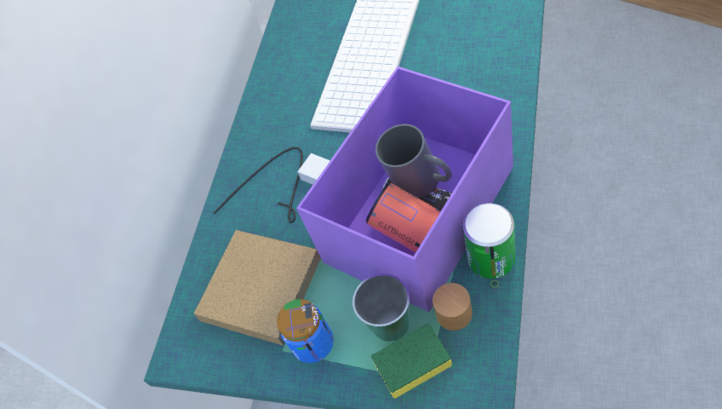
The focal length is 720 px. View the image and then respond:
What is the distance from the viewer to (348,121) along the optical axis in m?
1.34

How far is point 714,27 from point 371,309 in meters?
1.87

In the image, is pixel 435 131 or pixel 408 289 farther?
pixel 435 131

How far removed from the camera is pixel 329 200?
1135 mm

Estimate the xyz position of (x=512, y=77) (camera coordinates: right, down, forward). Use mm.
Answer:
(282, -236, 1341)

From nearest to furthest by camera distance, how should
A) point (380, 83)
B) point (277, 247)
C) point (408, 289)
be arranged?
point (408, 289) → point (277, 247) → point (380, 83)

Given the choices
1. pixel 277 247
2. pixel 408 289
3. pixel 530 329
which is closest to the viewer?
pixel 408 289

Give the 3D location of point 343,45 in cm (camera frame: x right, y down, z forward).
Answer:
(-3.5, -31.8, 144.9)

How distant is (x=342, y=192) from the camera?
1163 mm

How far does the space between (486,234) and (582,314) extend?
1.02m

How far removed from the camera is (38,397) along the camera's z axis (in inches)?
83.90

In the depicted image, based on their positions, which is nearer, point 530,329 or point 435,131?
point 435,131

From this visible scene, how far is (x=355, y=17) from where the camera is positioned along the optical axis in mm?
1487

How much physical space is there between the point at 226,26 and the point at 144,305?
697 mm

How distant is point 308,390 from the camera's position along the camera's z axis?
1.09m

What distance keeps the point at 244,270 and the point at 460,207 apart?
1.225 feet

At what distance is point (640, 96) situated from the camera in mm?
2296

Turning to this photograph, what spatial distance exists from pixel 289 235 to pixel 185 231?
16.76 inches

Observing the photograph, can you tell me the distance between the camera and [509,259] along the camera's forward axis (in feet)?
3.59

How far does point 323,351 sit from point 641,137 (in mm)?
1511

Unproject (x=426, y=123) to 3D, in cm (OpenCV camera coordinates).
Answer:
(11.5, -14.1, 125.9)

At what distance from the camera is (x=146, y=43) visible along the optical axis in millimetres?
1398
